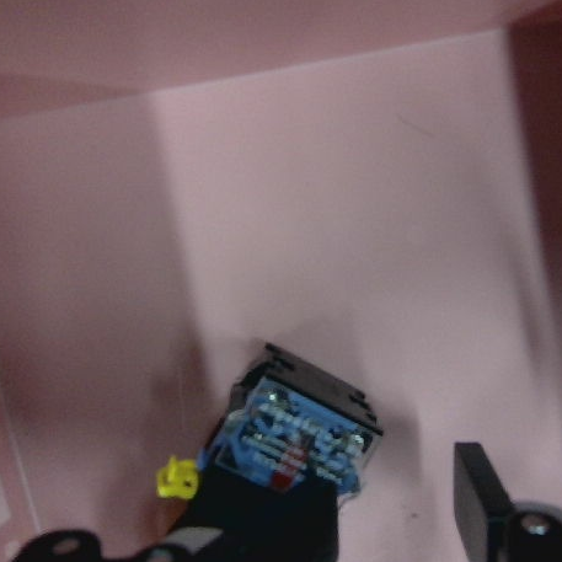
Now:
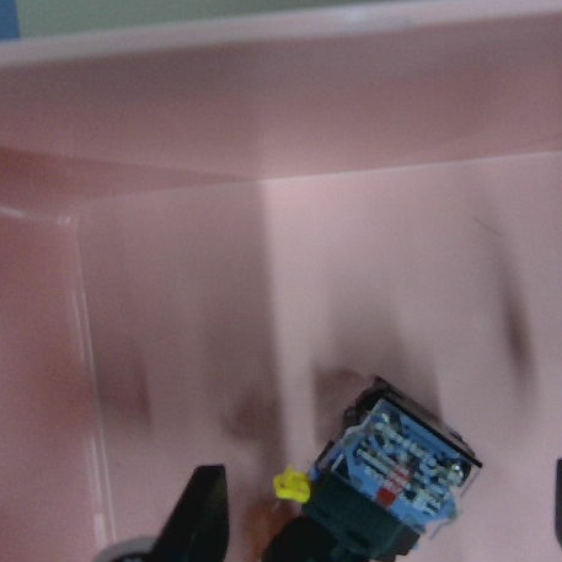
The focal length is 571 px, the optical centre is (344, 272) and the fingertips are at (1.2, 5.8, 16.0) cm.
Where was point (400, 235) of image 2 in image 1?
[317, 149]
